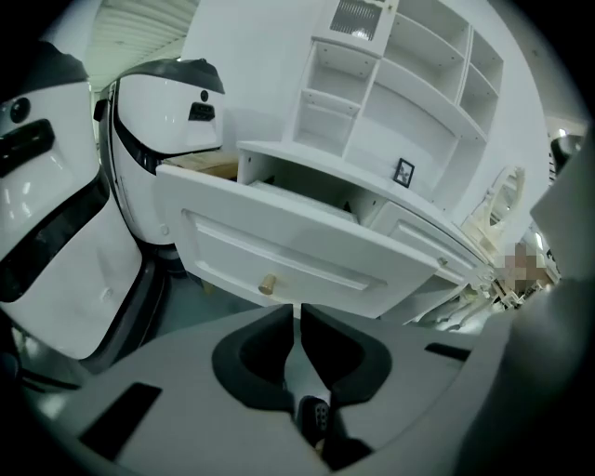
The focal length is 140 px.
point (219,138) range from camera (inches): 26.9
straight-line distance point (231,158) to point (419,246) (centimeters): 72.1
